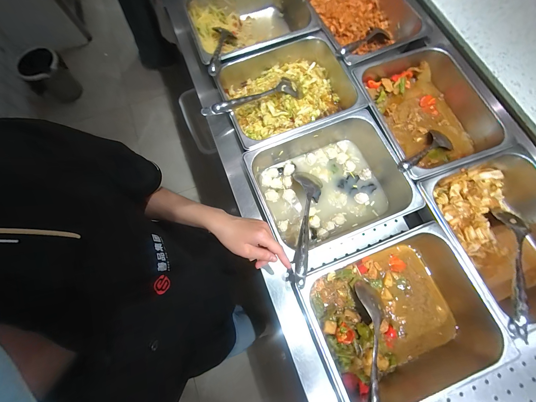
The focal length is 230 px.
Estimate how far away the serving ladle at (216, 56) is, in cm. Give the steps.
Edges: (221, 27), (215, 76)
True size ≈ 13.0 cm
Size in the image = sqrt((221 - 215)^2 + (76 - 27)^2) = 49 px
Distance from the camera = focal length * true size / size in the image = 230 * 13.0 / 49 = 61.0 cm
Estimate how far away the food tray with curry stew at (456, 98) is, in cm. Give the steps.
Edges: (386, 58), (449, 168)
True size ≈ 31.8 cm
Size in the image = sqrt((449 - 386)^2 + (168 - 58)^2) = 127 px
Distance from the camera = focal length * true size / size in the image = 230 * 31.8 / 127 = 57.6 cm
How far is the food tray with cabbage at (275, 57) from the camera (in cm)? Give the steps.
Edges: (230, 119), (349, 72)
True size ≈ 34.0 cm
Size in the image = sqrt((349 - 230)^2 + (119 - 72)^2) = 128 px
Distance from the camera = focal length * true size / size in the image = 230 * 34.0 / 128 = 61.1 cm
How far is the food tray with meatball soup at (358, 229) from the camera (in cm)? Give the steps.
Edges: (264, 215), (396, 163)
True size ≈ 33.5 cm
Size in the image = sqrt((396 - 264)^2 + (215 - 163)^2) = 142 px
Distance from the camera = focal length * true size / size in the image = 230 * 33.5 / 142 = 54.3 cm
